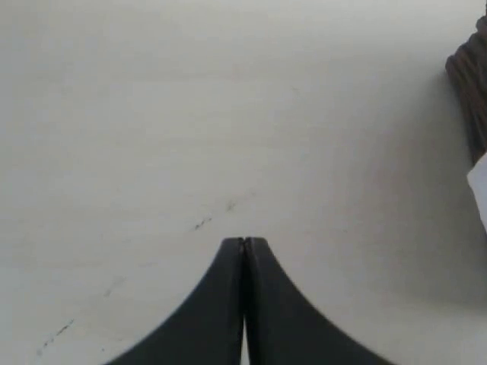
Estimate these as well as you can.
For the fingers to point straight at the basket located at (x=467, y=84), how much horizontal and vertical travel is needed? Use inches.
7.0 inches right, 1.1 inches up
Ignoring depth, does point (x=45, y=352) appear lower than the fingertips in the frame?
yes
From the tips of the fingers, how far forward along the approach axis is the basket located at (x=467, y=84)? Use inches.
~8.0 inches
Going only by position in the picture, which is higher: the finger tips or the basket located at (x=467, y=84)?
the basket located at (x=467, y=84)
